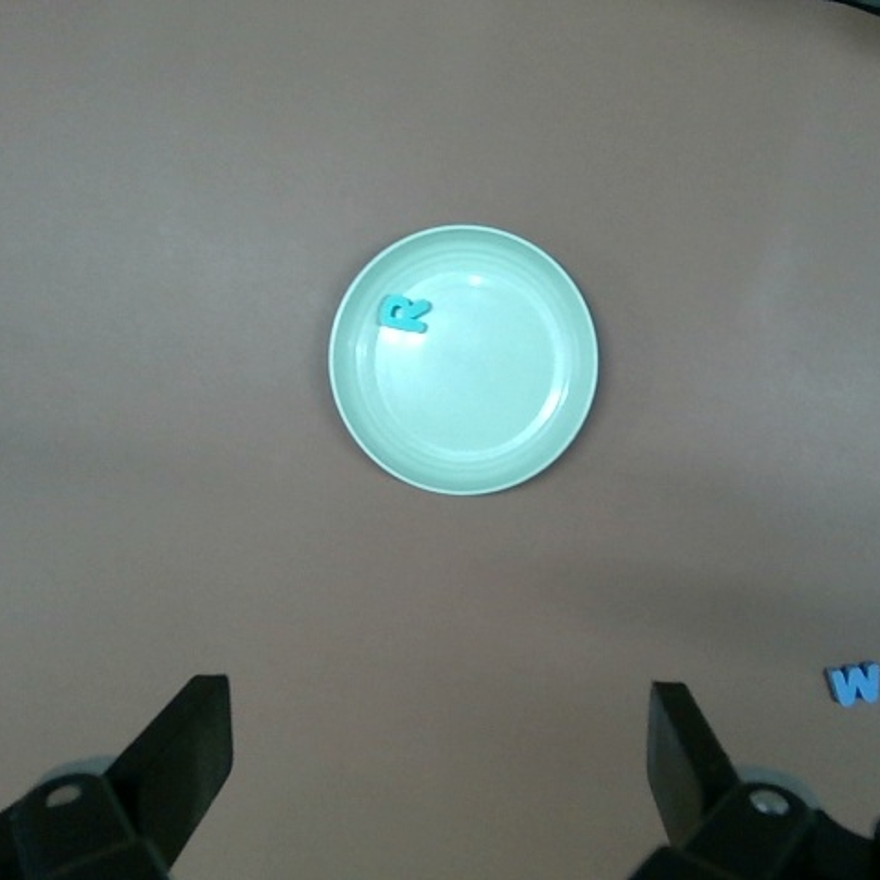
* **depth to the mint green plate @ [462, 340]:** 55 cm
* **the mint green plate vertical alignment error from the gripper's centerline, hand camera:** 11 cm up
